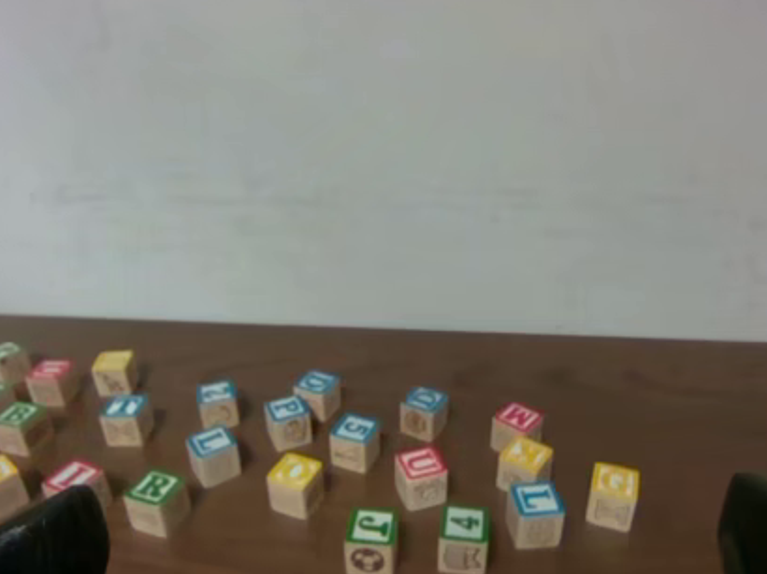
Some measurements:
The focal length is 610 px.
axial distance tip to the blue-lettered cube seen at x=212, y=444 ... 12 inches
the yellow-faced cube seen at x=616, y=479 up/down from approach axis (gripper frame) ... 8 inches down
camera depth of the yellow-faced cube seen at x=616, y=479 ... 16 inches
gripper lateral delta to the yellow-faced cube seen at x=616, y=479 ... 6 inches to the right
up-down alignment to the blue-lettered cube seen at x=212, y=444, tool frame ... 8 inches down
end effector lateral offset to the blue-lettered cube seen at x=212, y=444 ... 6 inches to the left
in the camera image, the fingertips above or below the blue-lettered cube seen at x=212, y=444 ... below
